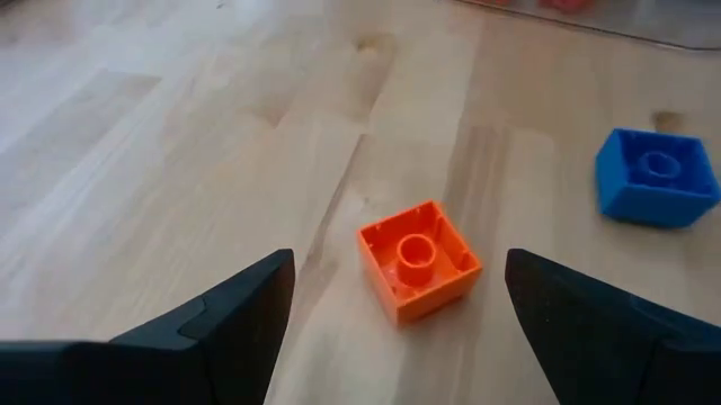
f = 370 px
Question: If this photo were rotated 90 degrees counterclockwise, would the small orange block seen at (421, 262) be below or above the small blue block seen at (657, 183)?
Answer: below

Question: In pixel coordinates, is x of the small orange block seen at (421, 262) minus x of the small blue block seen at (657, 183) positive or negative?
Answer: negative

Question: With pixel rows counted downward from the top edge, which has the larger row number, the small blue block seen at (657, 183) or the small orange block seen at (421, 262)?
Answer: the small orange block

